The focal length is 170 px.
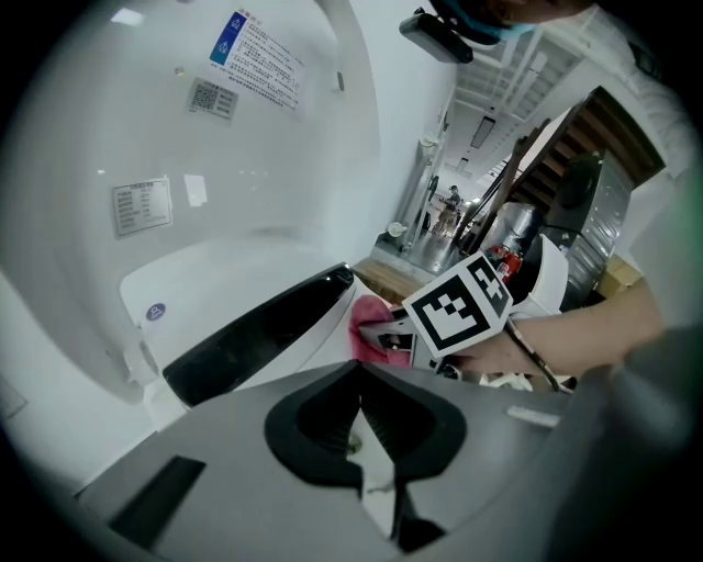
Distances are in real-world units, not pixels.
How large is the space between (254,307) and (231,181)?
13.1 centimetres

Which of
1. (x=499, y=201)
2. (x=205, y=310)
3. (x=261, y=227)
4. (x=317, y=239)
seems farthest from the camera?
(x=499, y=201)

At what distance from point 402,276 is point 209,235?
119.8cm

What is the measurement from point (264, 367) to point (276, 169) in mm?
224

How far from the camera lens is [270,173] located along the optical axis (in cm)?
17.0

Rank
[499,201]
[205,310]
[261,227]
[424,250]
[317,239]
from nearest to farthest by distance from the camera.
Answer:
[205,310]
[261,227]
[317,239]
[424,250]
[499,201]

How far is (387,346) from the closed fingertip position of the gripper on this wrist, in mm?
117

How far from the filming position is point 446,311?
126 mm

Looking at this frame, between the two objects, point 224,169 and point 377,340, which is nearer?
point 224,169

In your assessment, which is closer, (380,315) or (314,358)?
(314,358)

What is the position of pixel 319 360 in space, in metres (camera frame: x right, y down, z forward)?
(-0.045, 0.104, 0.197)

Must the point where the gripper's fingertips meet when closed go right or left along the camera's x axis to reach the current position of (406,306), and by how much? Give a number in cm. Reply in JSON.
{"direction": "right", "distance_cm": 4.2}

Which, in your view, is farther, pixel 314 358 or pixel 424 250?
pixel 424 250

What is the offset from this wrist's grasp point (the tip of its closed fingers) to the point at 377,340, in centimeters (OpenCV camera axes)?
(2.4, 3.3, 11.1)

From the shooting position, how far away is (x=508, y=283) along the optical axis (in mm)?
1148

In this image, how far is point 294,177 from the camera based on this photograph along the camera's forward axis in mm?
205

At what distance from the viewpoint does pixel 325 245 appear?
1.103 feet

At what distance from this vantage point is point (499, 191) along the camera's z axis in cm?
202.4

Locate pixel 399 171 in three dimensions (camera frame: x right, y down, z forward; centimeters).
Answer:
(30.6, -73.7, 99.8)

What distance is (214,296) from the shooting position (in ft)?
0.437

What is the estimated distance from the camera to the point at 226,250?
0.153 metres

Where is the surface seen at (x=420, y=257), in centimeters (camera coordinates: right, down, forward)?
(61.8, -20.6, 149.3)

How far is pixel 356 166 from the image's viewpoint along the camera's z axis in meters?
0.286

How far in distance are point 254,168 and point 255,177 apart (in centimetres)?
1.0

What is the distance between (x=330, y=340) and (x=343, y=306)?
2.49 inches

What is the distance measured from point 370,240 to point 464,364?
44.16 inches

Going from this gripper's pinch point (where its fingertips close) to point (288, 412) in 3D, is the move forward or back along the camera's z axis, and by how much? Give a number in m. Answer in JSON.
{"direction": "back", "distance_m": 0.062}
